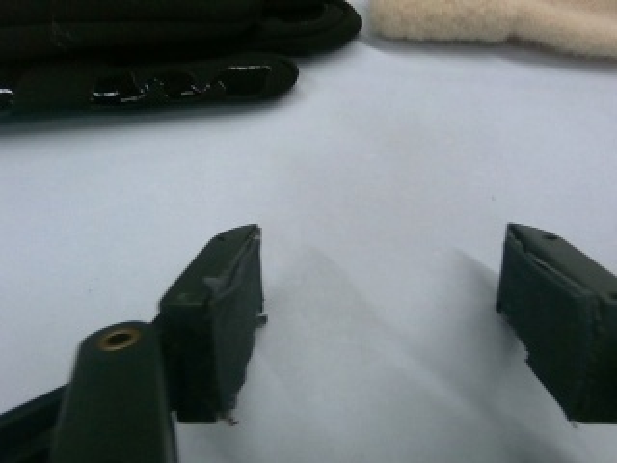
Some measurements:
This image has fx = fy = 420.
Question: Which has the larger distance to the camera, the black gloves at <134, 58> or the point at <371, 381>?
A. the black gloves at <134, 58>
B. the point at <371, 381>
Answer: A.

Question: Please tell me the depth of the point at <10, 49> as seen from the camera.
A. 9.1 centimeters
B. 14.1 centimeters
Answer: B.

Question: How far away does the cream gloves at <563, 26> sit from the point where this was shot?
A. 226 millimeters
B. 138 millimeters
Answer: B.

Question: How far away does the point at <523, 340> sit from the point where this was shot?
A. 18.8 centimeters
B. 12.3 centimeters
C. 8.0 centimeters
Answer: C.

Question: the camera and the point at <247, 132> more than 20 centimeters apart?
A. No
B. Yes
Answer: A.

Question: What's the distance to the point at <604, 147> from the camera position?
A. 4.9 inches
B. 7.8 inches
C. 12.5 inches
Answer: A.

